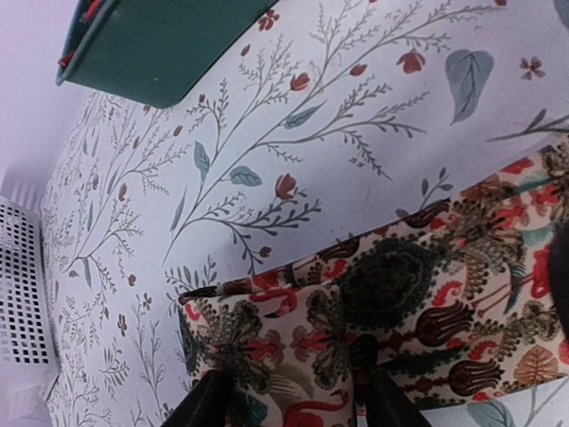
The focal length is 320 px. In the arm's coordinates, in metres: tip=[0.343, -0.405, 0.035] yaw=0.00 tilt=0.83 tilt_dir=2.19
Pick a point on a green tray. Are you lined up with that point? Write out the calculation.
Green tray: pixel (144, 51)
Going straight down, the gripper lands at: (297, 386)
Error right in the picture ≈ -0.088 m
Error up in the picture ≈ 0.158 m
Picture right, in the arm's axes = (cos(yaw), sin(yaw)) = (cos(0.00), sin(0.00)) = (1.000, 0.000)
Picture up, in the arm's axes = (-sin(yaw), cos(yaw)) = (0.000, 1.000)
Move = error right × picture right + error up × picture up = -0.088 × (1.000, 0.000) + 0.158 × (0.000, 1.000) = (-0.088, 0.158) m
Goal = tip + move = (0.343, -0.405) + (-0.088, 0.158) = (0.255, -0.247) m
Length of the move = √((-0.088)² + 0.158²) = 0.181 m
Lined up (within 0.02 m)? 0.181 ≥ 0.02, so no
